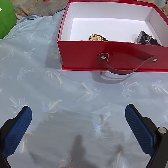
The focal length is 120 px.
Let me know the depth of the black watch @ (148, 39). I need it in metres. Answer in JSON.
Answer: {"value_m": 0.325}
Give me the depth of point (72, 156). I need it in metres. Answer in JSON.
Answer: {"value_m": 0.182}
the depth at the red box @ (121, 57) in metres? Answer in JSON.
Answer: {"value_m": 0.257}
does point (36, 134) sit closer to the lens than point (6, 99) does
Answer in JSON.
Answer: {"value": true}
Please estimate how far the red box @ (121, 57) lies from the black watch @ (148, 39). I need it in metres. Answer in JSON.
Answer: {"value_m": 0.162}
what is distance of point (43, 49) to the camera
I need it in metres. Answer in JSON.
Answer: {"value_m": 0.348}
